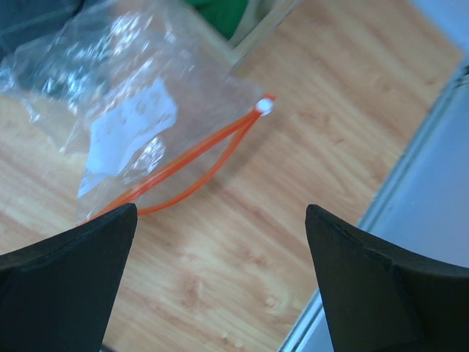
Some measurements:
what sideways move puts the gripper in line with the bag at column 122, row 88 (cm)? 9.3 cm to the left.
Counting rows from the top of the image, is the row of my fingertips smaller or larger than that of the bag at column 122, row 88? Larger.
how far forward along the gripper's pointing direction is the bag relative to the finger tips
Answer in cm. 14.3 cm.
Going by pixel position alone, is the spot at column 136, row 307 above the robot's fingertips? No.
